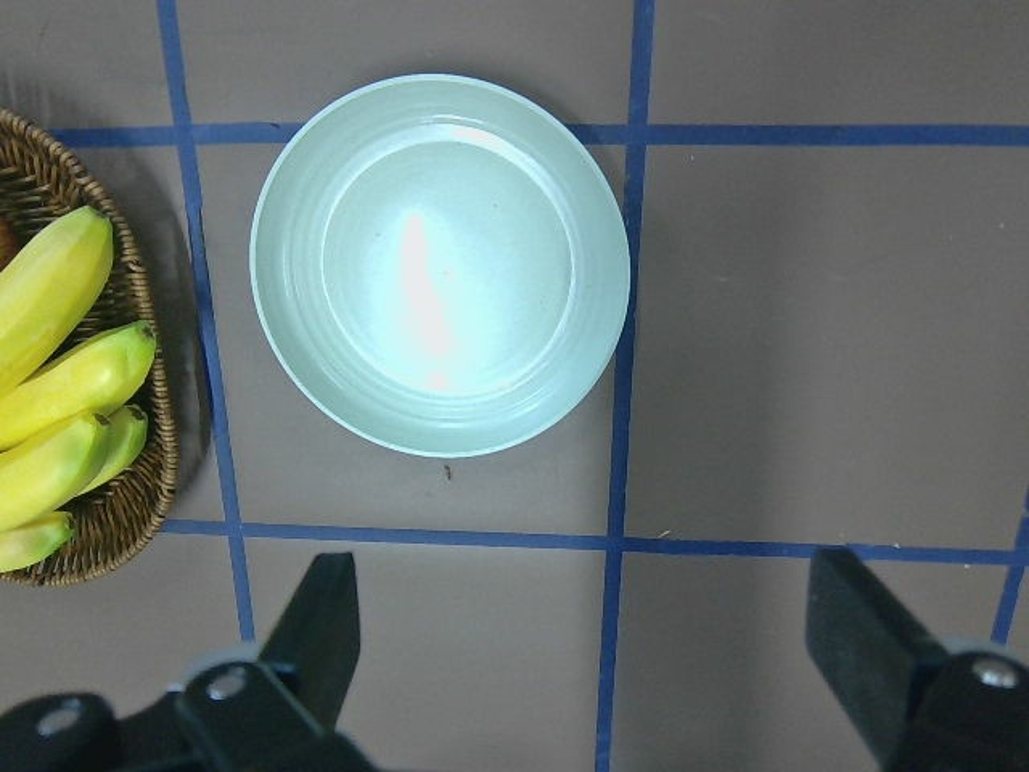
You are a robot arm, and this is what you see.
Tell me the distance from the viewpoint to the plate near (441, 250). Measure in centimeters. 40 cm
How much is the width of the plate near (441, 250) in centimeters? 20 cm
